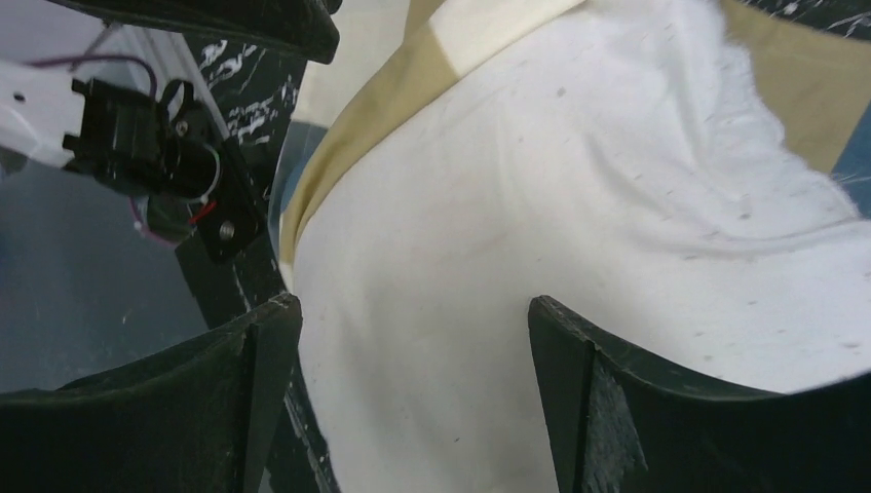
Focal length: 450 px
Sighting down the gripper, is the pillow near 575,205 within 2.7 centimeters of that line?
No.

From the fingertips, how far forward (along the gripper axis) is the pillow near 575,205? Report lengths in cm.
About 2.7 centimeters.

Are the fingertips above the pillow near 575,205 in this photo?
No.

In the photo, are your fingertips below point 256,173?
Yes.

